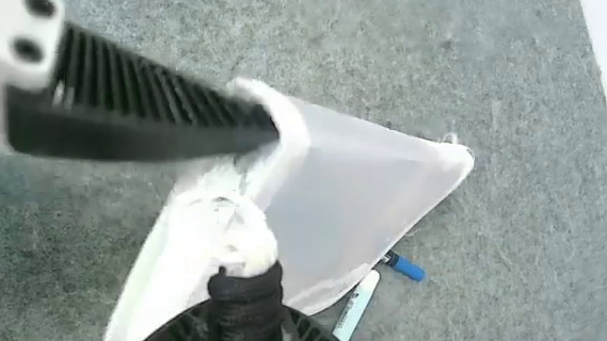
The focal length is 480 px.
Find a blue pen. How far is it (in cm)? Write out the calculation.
Position in the image: (405, 270)
Edge pixels: (386, 255), (424, 278)
Size in pixels = √((424 − 386)² + (278 − 255)²) = 44 px
Actual size ≈ 3.5 cm
Distance from the camera = focal length × actual size ÷ size in pixels = 480 × 3.5 ÷ 44 = 38.2 cm
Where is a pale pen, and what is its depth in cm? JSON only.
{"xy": [356, 303], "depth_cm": 34.2}
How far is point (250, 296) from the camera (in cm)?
12.3
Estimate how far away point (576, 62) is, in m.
0.429
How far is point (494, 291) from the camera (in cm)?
37.7
